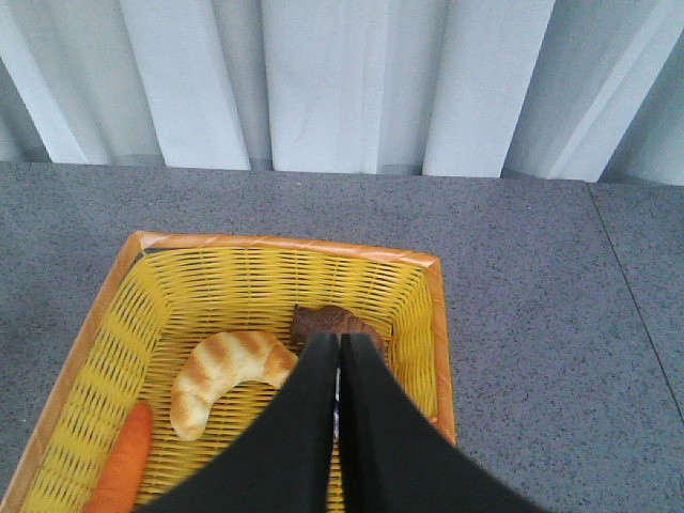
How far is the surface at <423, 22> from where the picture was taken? 52.1 cm.
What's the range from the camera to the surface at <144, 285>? 47.2 cm.
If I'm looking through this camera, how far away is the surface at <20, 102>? 59.5 cm.
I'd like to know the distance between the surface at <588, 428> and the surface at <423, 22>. 40.2 cm.
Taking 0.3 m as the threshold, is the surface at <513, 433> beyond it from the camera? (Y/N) Y.
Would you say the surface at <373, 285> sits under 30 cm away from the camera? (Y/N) N.
